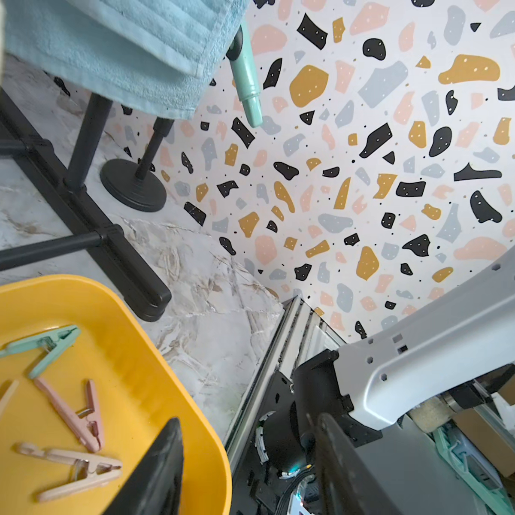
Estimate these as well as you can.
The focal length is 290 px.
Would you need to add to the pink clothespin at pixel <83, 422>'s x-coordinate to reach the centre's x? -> yes
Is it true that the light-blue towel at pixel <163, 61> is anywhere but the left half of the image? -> no
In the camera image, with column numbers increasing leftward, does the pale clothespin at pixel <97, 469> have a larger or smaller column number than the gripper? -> larger
